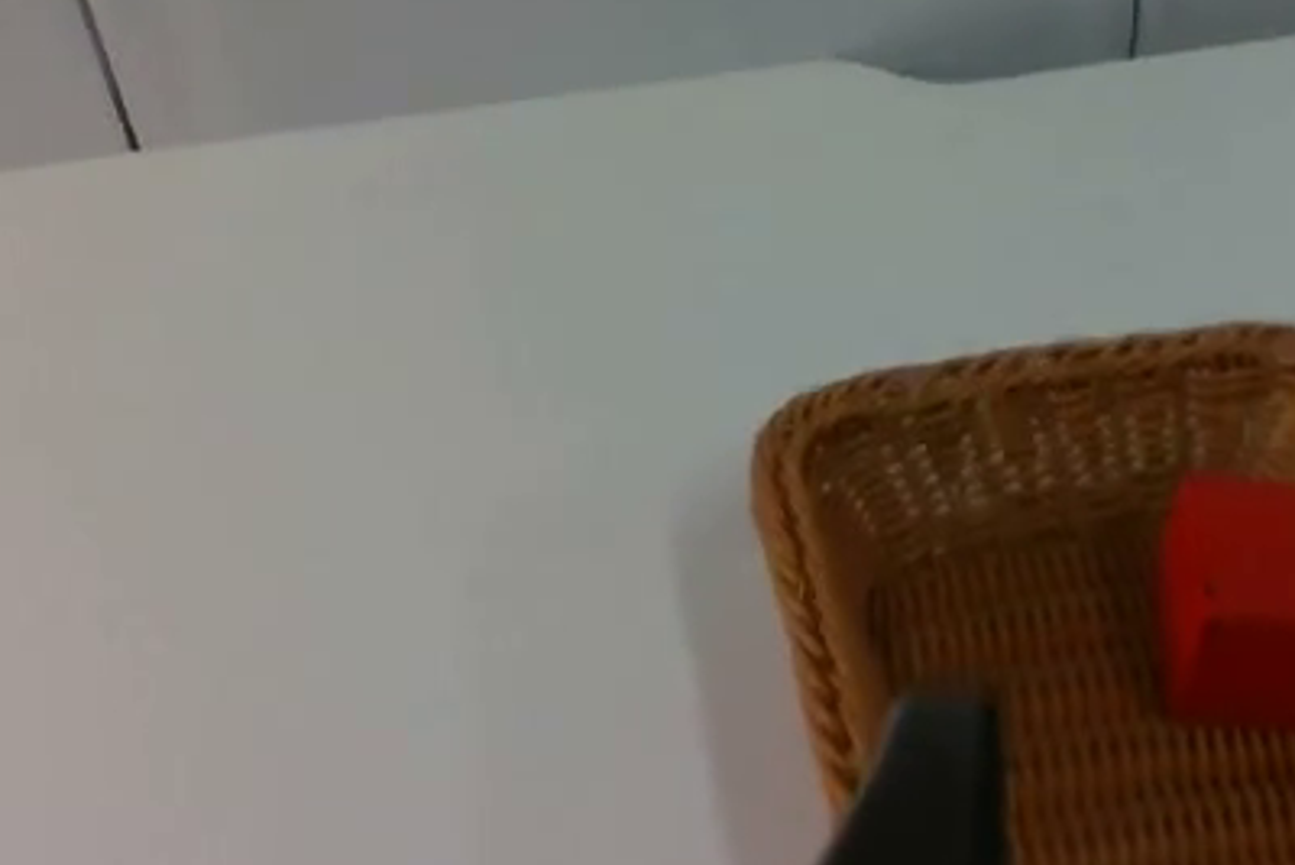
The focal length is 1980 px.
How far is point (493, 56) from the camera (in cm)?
75.2
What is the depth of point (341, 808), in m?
0.54
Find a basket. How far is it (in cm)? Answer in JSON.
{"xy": [814, 468], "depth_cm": 56.5}
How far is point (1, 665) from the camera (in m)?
0.57
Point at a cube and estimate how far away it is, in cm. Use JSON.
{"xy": [1267, 594], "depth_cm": 52.9}
